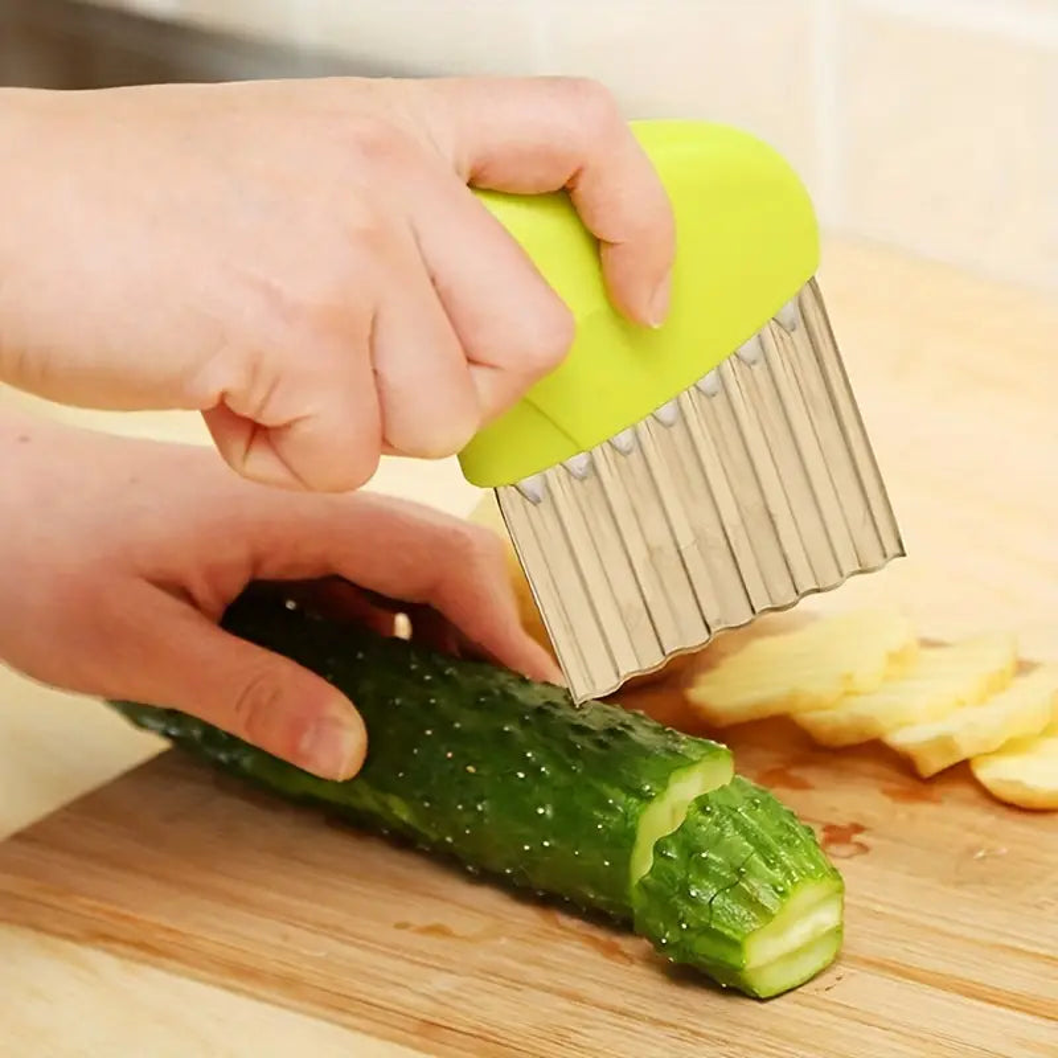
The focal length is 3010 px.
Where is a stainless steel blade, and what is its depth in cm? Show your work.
Position in the image: (706, 509)
Opposite edges: (548, 624), (853, 398)
Size in pixels = √((853 - 548)² + (624 - 398)²) = 380 px
True size ≈ 8.0 cm
Distance = focal length × true size / size in pixels = 3010 × 8.0 / 380 = 63.4 cm
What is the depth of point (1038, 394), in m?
0.82
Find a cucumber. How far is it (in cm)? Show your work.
Position in the image: (554, 798)
Opposite edges: (110, 702), (840, 925)
Size in pixels = √((840 - 110)² + (925 - 702)²) = 763 px
True size ≈ 16.1 cm
Distance = focal length × true size / size in pixels = 3010 × 16.1 / 763 = 63.5 cm
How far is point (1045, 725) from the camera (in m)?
0.67
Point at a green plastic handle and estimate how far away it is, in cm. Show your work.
Position in the image: (705, 308)
Opposite edges: (475, 483), (779, 155)
Size in pixels = √((779 - 475)² + (483 - 155)²) = 447 px
True size ≈ 9.1 cm
Distance = focal length × true size / size in pixels = 3010 × 9.1 / 447 = 61.3 cm
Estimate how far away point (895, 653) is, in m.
0.70
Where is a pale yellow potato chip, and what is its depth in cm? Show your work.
Position in the image: (804, 668)
Opposite edges: (691, 702), (913, 634)
Size in pixels = √((913 - 691)² + (702 - 634)²) = 232 px
True size ≈ 5.4 cm
Distance = focal length × true size / size in pixels = 3010 × 5.4 / 232 = 70.1 cm
